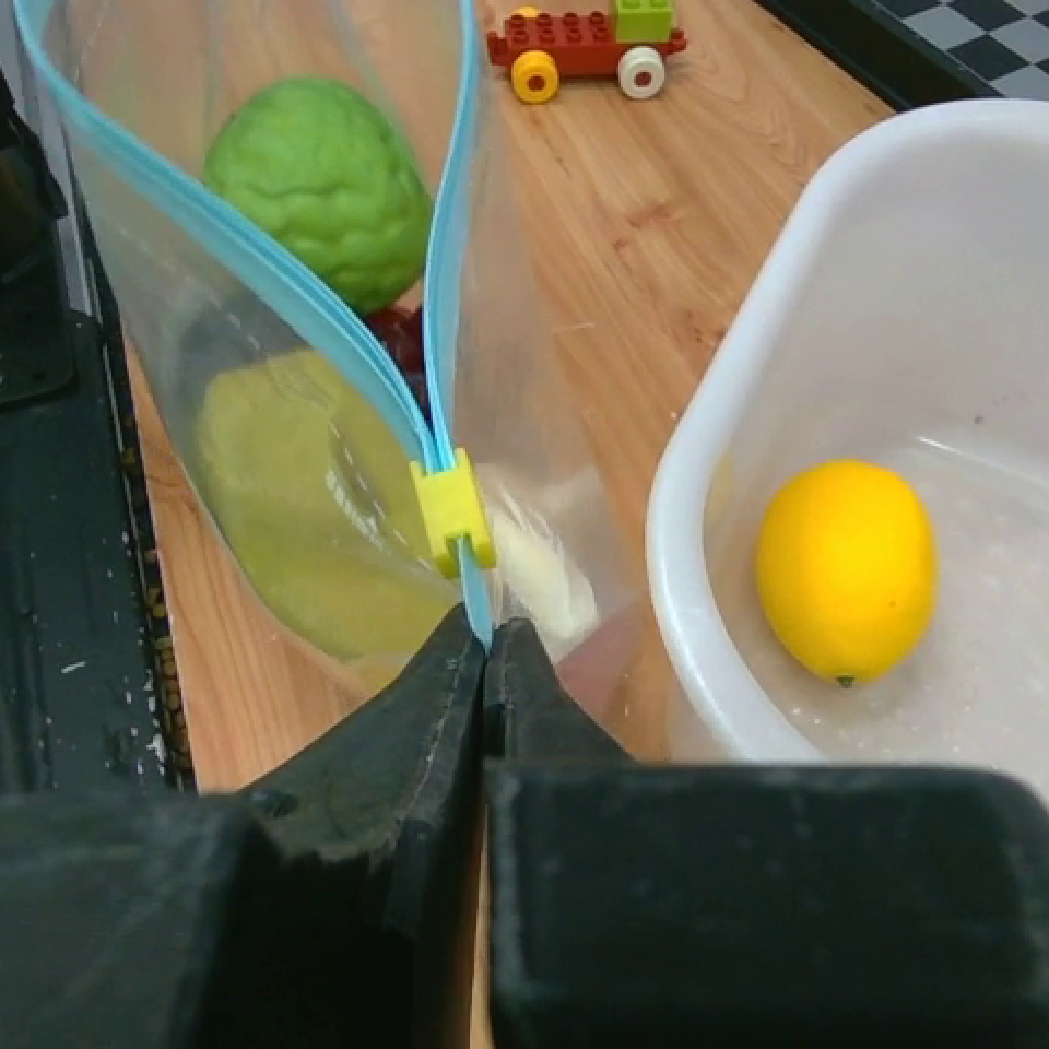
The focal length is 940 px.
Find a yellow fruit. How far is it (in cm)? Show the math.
Pixel: (842, 540)
Edges: (845, 462), (845, 685)
Apparent size = 685 - 462 = 223 px
Physical size ≈ 8.2 cm
Distance from the camera = focal length · physical size / apparent size = 940 · 8.2 / 223 = 34.6 cm
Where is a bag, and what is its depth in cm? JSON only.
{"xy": [283, 125], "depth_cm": 25.0}
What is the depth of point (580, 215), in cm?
51.0
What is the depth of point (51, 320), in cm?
45.0
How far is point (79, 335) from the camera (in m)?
0.45
